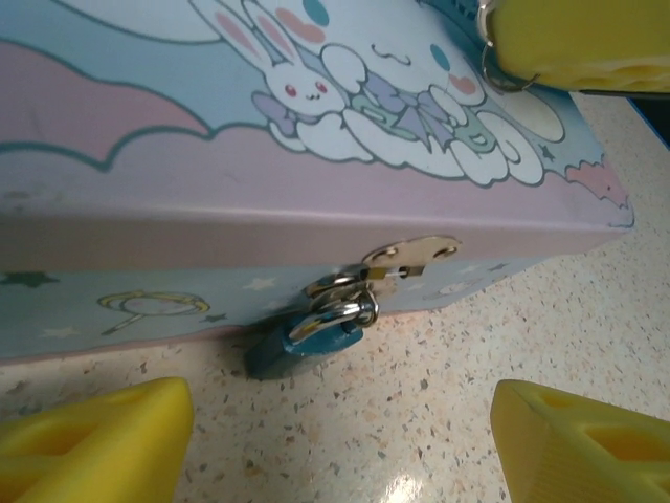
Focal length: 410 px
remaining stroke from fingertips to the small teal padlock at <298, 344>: 0.5 in
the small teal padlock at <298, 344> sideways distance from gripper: 0.4 in to the left
